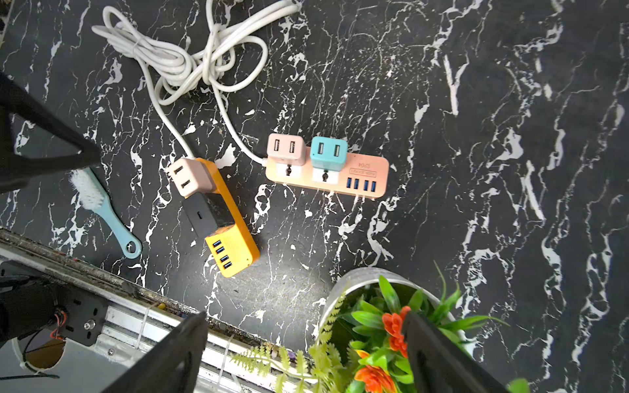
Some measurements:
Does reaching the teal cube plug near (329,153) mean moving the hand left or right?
right
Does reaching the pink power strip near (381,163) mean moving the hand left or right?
right
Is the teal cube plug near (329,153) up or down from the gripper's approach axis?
up
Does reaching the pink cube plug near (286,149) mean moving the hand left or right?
left
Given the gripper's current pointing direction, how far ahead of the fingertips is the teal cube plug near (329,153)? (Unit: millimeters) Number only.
176
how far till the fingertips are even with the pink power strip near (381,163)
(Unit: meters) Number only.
0.210
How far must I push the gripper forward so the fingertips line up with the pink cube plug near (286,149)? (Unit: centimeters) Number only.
18.3
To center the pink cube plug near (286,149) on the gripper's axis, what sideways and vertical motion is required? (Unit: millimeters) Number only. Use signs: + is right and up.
-24, 23
